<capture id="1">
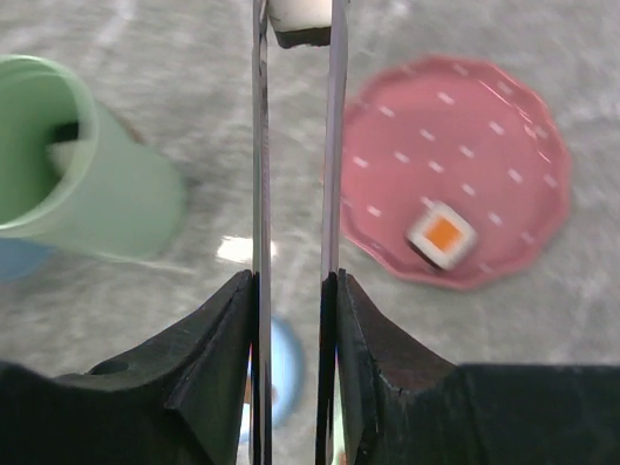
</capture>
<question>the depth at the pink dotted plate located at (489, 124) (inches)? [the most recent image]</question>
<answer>15.3</answer>
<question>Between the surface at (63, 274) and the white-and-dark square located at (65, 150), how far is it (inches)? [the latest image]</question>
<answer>4.7</answer>
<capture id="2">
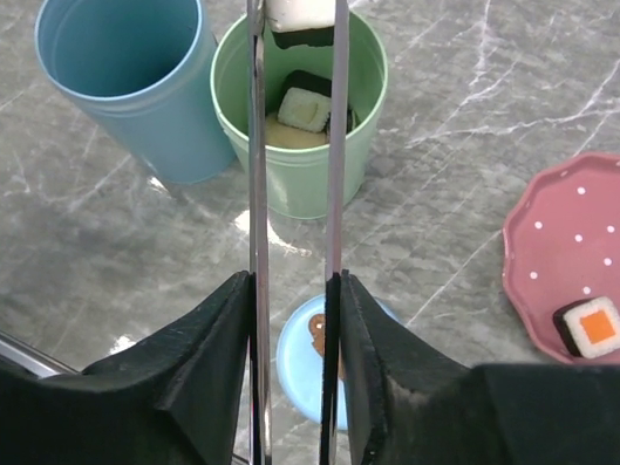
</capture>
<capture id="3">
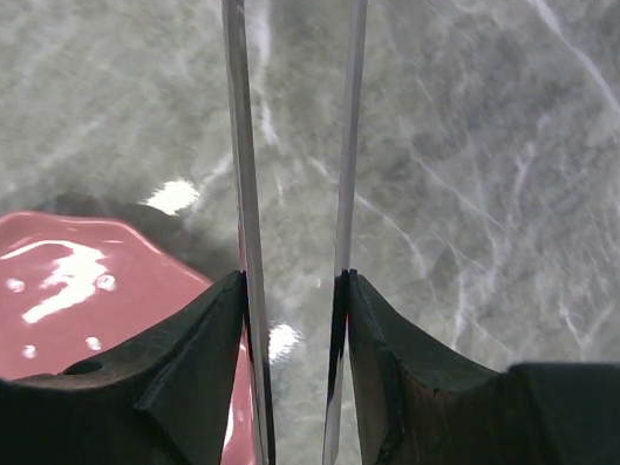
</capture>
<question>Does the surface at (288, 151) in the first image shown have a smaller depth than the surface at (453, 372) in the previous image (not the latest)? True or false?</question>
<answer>False</answer>
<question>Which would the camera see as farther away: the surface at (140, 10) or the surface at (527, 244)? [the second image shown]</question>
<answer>surface at (527, 244)</answer>
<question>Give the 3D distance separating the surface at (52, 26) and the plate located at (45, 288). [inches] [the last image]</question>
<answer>5.2</answer>
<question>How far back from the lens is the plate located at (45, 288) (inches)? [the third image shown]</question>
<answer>9.3</answer>
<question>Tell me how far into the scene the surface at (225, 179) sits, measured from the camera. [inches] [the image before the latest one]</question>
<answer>16.6</answer>
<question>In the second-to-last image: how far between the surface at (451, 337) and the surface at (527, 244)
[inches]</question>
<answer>4.0</answer>
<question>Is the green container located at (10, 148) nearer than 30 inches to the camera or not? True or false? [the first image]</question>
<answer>True</answer>
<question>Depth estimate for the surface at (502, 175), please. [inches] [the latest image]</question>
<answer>9.2</answer>
